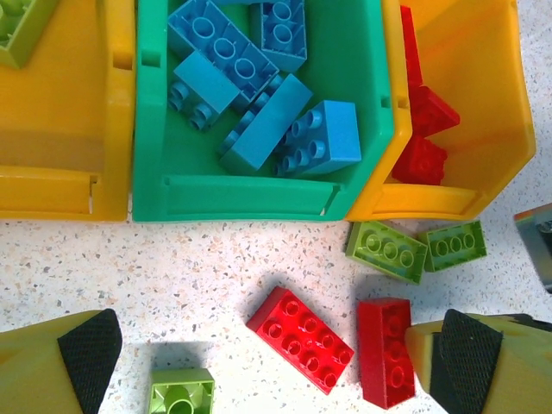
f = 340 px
| Euclidean distance the blue legos seen at x=259, y=129 to the yellow-orange bin seen at x=60, y=112 (centimeters) | 10.7 |
| Euclidean distance the small lime block seen at x=181, y=395 to the green bin seen at x=241, y=194 (centimeters) | 10.7 |
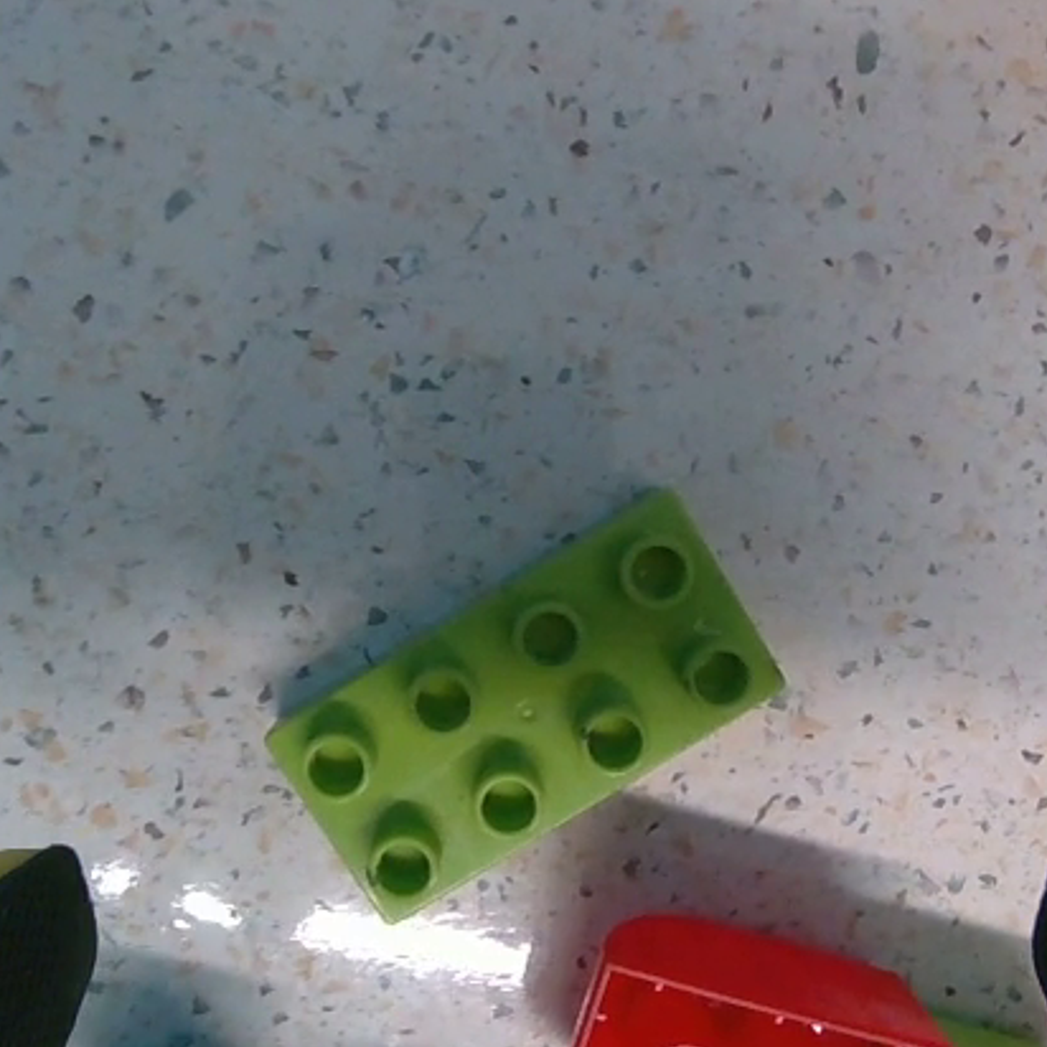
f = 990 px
| Euclidean distance the desk seen at x=247, y=240 to the lime green brick seen at x=527, y=697 (centimeters) | 7.2 |
